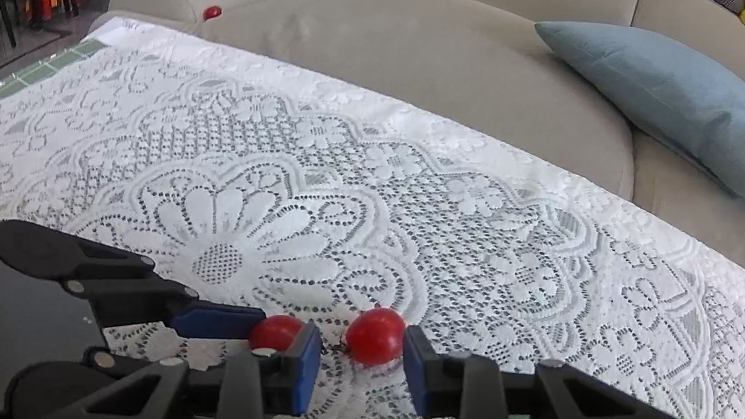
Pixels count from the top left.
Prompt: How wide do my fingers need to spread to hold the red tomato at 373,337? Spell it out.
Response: Three centimetres.

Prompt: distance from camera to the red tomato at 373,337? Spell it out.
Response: Twenty-one centimetres.

